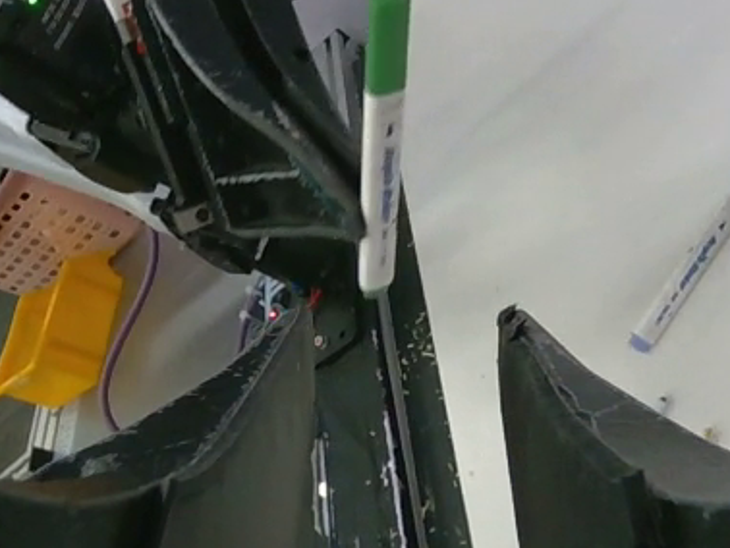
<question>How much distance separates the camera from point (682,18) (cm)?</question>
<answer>47 cm.</answer>
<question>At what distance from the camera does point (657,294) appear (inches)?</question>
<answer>16 in.</answer>
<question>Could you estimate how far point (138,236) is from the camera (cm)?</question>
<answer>98 cm.</answer>
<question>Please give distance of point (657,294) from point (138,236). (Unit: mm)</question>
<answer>729 mm.</answer>
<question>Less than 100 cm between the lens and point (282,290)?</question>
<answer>Yes.</answer>
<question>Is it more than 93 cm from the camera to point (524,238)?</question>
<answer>No.</answer>
